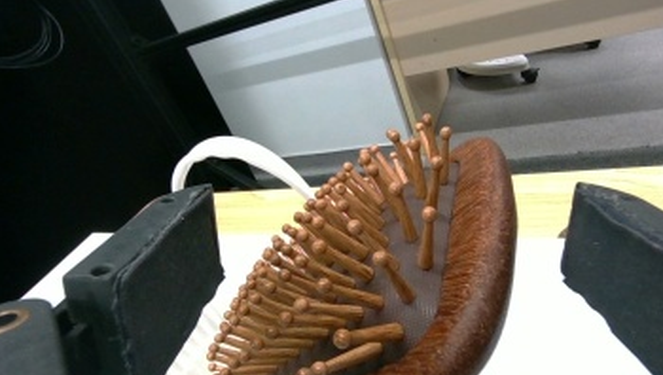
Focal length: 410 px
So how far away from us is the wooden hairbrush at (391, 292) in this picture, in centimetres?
7.1 centimetres.
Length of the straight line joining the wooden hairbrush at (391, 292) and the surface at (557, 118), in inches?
61.1 inches.
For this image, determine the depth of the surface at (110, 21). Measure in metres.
1.250 metres.
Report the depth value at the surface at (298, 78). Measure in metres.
1.478 metres.
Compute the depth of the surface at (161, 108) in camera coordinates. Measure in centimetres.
137.9 centimetres.
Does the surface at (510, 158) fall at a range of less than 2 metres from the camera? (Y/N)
Y.
